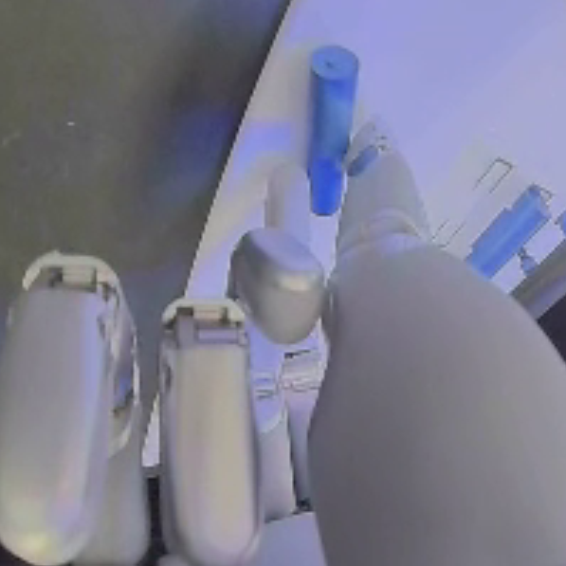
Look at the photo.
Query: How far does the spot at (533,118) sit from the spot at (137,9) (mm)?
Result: about 184 mm
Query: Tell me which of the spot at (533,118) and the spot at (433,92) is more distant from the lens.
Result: the spot at (533,118)
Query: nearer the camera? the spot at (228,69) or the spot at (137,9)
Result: the spot at (137,9)
